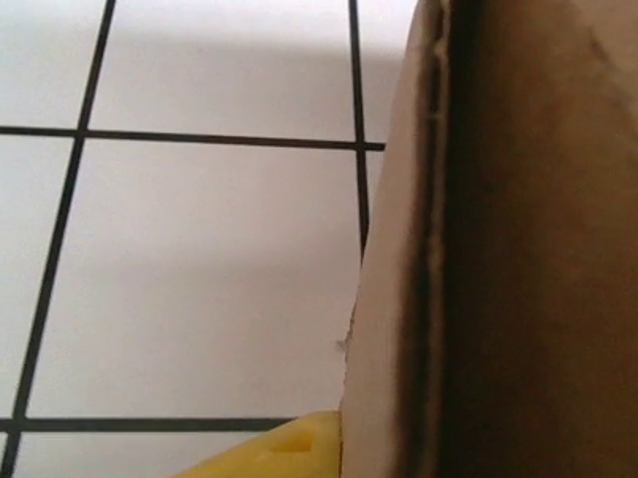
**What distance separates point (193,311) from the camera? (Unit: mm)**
196 mm.

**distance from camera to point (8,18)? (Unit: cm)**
24.7 cm.

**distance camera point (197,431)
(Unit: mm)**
179 mm.

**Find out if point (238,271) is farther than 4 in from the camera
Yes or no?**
Yes.

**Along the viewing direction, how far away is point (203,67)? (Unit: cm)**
24.3 cm.

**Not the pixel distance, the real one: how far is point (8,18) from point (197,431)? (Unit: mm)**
179 mm.

